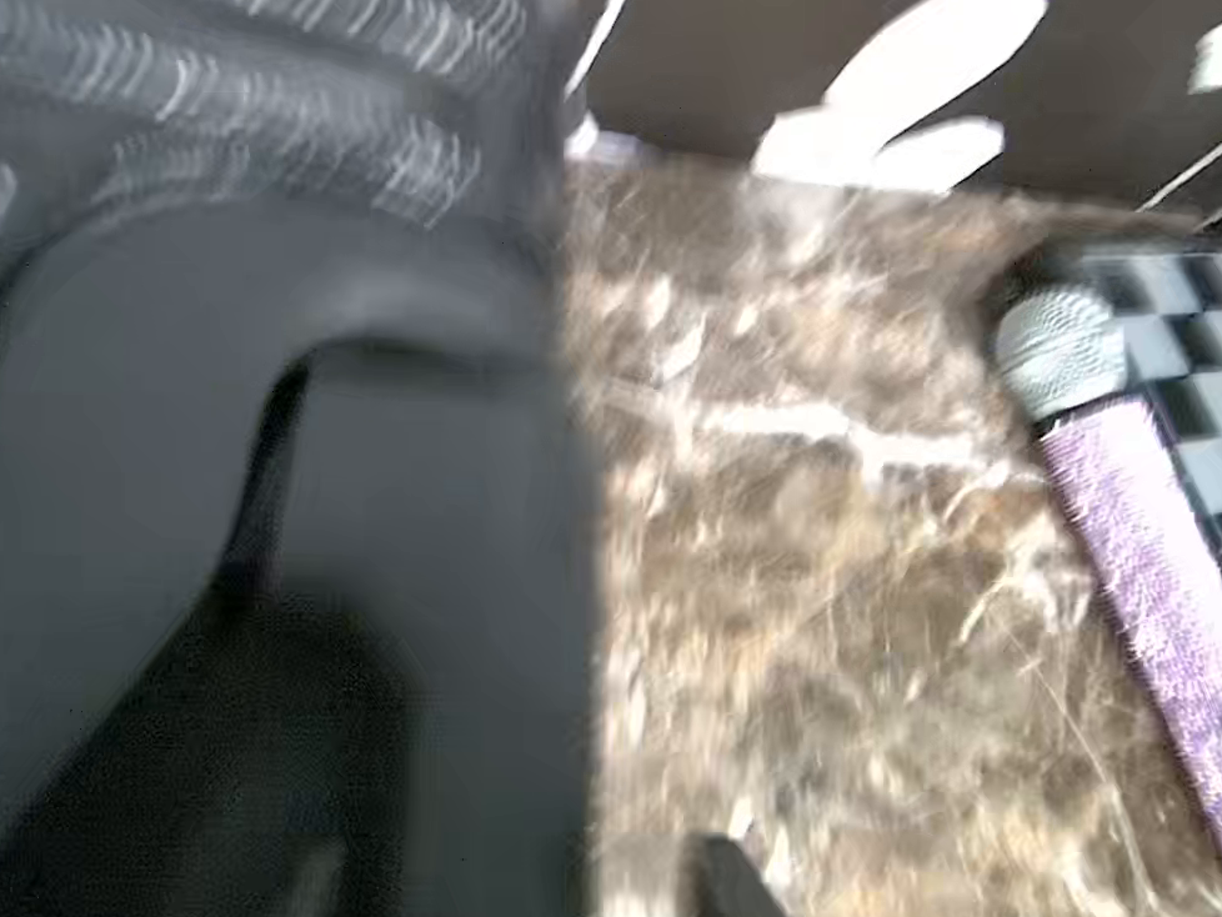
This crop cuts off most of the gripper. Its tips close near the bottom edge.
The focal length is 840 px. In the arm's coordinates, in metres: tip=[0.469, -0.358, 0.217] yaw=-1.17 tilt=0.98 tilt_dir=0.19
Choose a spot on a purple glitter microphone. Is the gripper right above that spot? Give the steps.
Purple glitter microphone: at (1181, 631)
Where the gripper would land: (324, 874)
Gap right in the picture: about 0.339 m
Gap up in the picture: about 0.081 m
Picture right, in the arm's axes = (cos(yaw), sin(yaw)) = (cos(-1.17), sin(-1.17)) = (0.390, -0.921)
Picture up, in the arm's axes = (-sin(yaw), cos(yaw)) = (0.921, 0.390)
Move = gap right * picture right + gap up * picture up = 0.339 * (0.390, -0.921) + 0.081 * (0.921, 0.390) = (0.207, -0.281) m
New position = tip + move = (0.469, -0.358) + (0.207, -0.281) = (0.676, -0.639) m
Distance to move = sqrt(0.207^2 + (-0.281)^2) = 0.349 m
Lined up (within 0.02 m)? 0.349 >= 0.02, so no
